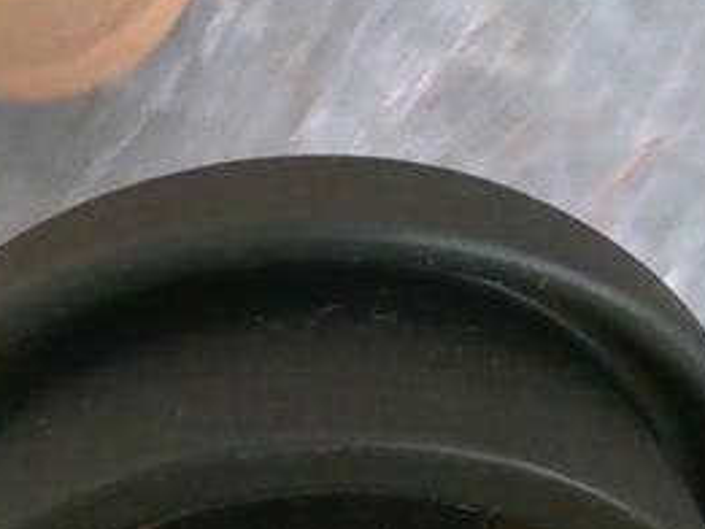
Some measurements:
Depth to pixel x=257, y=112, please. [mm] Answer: Roughly 273 millimeters from the viewpoint.
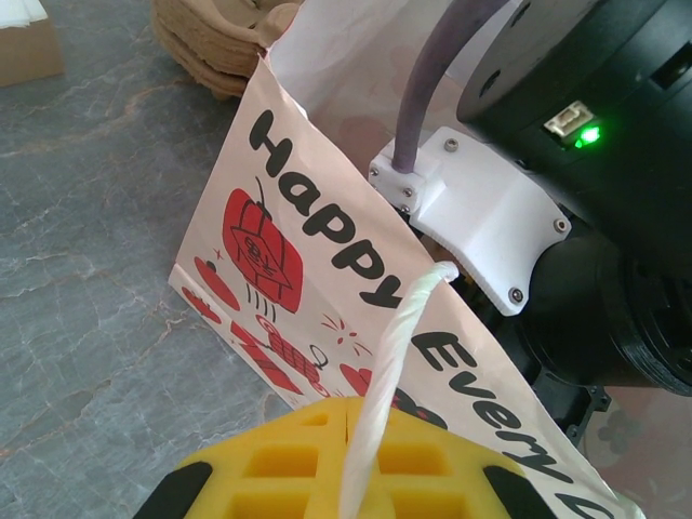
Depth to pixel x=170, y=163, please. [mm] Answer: Roughly 350 millimeters from the viewpoint.
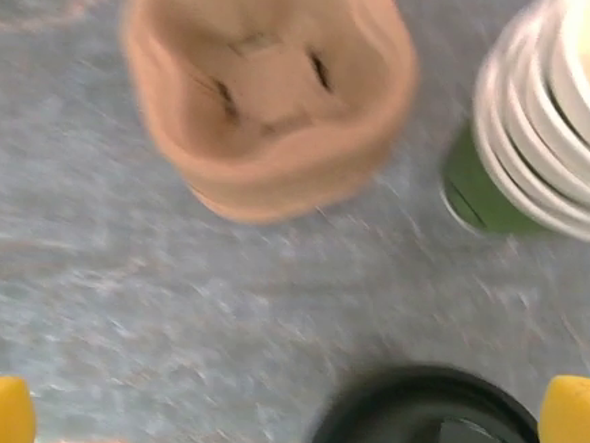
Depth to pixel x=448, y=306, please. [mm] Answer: Roughly 294 millimeters from the viewpoint.
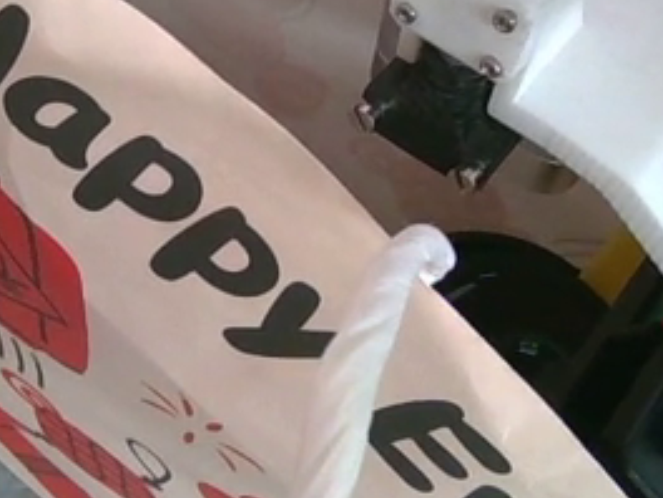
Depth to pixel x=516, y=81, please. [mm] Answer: Roughly 140 millimeters from the viewpoint.
